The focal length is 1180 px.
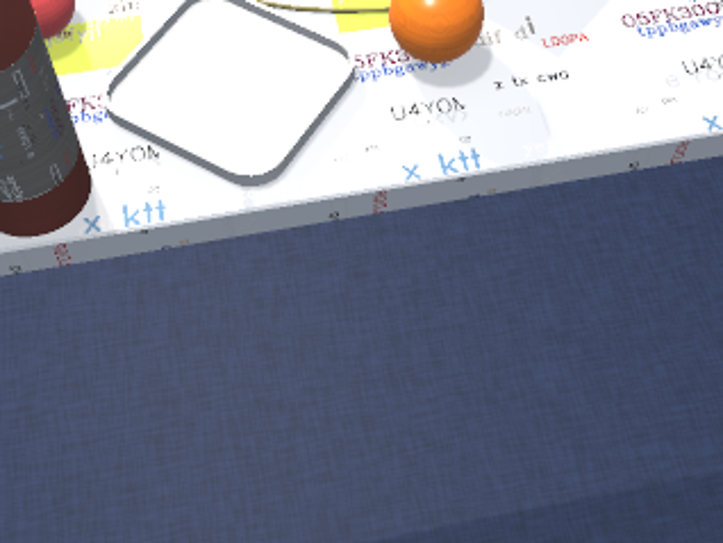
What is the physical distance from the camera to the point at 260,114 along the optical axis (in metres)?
0.809

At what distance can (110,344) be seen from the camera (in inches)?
62.53

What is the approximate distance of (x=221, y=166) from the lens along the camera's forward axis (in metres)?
0.774

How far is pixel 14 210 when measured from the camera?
736 mm
